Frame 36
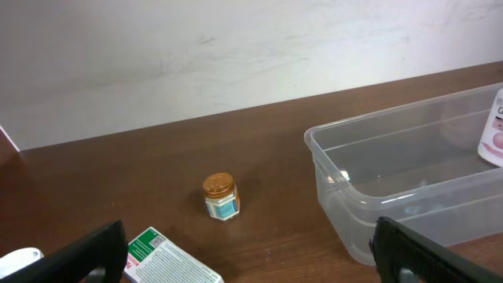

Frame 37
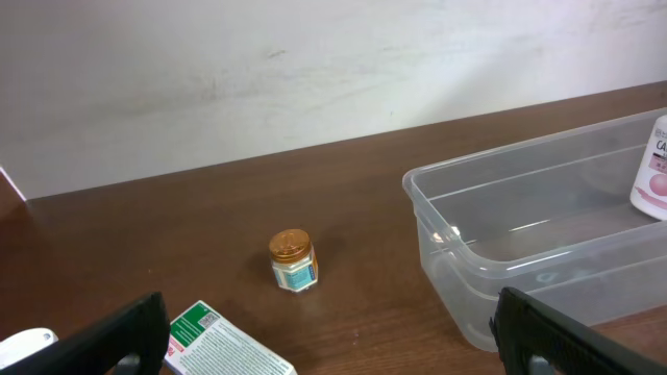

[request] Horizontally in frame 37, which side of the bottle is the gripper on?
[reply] left
